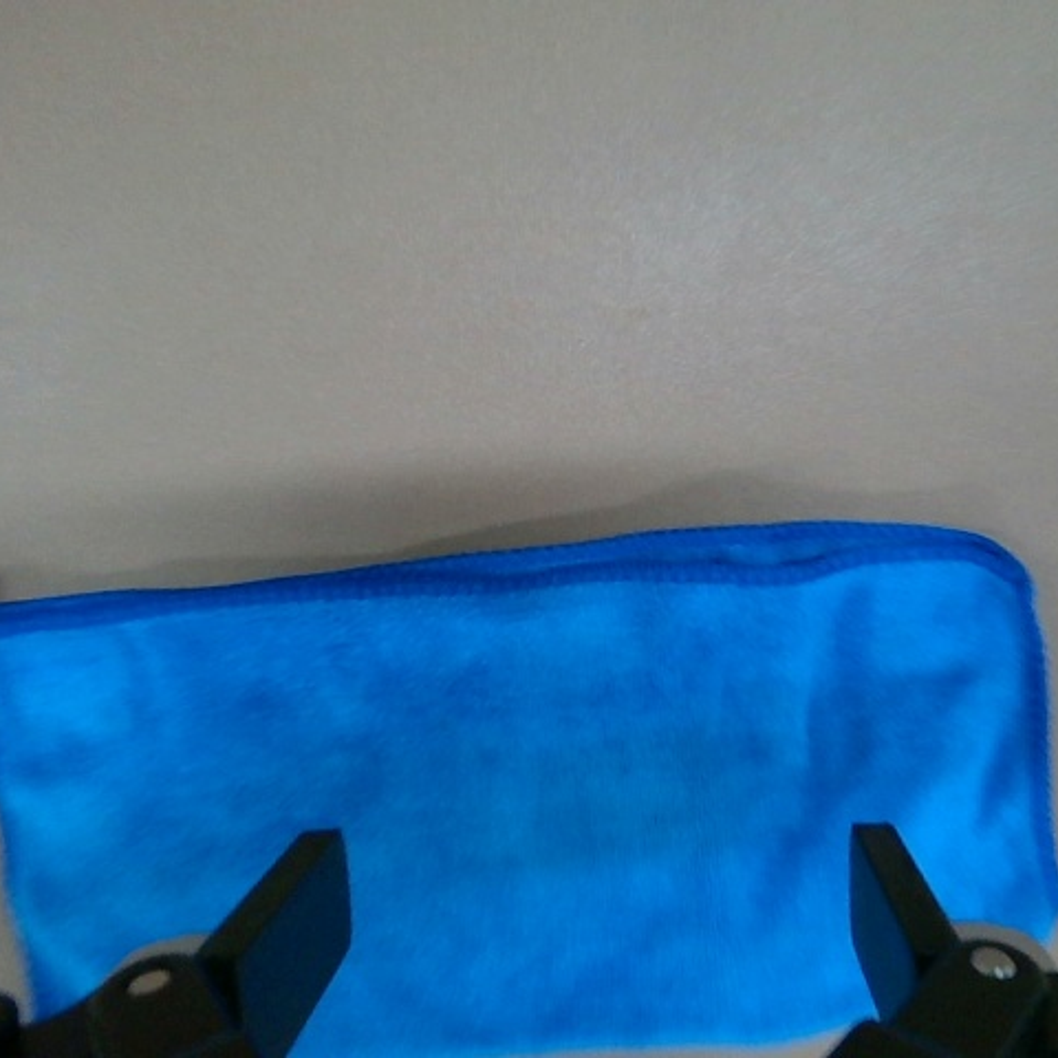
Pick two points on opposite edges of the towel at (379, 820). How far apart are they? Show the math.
True span ≈ 28.9 cm
Edges: (4, 856), (1050, 756)
Span in the image = √((1050 - 4)² + (856 - 756)²) = 1051 px
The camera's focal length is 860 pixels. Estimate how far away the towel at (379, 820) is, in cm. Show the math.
Depth = focal length · true span / span in the image = 860 · 28.9 / 1051 = 23.6 cm
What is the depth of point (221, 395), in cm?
21.9
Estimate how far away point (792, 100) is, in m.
0.213
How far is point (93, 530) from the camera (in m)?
0.223
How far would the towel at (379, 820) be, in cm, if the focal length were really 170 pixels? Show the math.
Depth = focal length · true span / span in the image = 170 · 28.9 / 1051 = 4.7 cm
